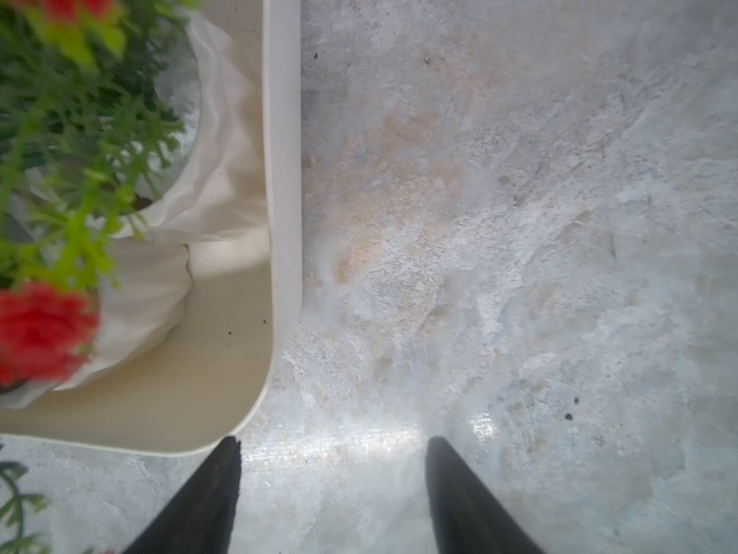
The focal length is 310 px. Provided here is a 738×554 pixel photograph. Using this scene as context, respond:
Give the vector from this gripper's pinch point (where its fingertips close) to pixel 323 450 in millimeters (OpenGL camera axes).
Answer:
(-20, -50, -96)

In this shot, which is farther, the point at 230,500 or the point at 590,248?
the point at 590,248

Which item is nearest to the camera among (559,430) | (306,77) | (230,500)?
(230,500)

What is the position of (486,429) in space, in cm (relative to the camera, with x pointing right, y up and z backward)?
(6.8, -8.3, -19.0)

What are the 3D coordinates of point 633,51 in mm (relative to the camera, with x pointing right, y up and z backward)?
(130, 104, -169)

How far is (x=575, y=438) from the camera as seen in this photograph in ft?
0.628

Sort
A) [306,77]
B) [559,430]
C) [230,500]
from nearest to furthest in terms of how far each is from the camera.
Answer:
[230,500], [306,77], [559,430]

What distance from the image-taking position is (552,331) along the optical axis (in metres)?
0.184

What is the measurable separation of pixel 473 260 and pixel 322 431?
0.429 ft

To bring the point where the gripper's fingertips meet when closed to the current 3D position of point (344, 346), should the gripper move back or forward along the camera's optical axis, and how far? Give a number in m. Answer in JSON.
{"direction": "forward", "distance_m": 0.089}

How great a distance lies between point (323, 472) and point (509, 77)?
0.234m

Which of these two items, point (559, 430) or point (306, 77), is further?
point (559, 430)

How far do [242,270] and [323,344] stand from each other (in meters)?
0.063

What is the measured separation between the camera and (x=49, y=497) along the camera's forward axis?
19.2 cm

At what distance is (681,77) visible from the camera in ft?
0.557

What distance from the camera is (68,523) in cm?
19.5

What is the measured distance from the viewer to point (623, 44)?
0.168 m

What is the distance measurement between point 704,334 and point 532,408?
0.309ft

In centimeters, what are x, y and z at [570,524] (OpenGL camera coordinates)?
(11.9, -13.7, -19.8)

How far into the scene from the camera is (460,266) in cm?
18.0

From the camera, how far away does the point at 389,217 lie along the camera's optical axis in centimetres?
17.6

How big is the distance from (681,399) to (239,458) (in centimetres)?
23.1

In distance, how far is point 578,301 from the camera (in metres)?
0.182

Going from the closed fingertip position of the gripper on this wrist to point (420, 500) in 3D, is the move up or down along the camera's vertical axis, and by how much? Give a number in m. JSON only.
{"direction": "down", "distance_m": 0.077}

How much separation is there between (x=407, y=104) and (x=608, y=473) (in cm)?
22.6

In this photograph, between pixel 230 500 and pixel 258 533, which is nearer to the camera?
pixel 230 500

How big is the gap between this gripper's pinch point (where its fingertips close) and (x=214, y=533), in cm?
3.7
